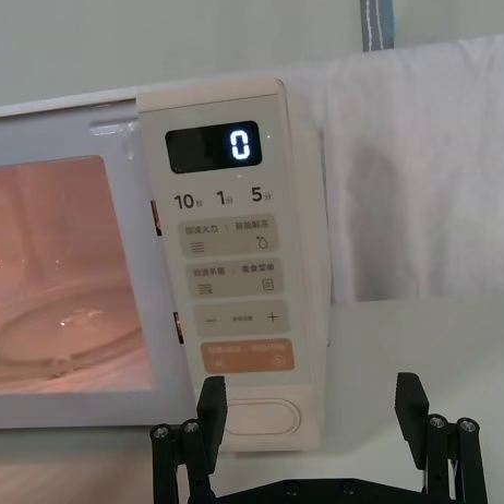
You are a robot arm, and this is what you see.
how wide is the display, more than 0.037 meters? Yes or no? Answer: No.
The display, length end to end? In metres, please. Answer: 0.052
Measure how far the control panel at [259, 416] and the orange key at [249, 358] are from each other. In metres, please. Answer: 0.044
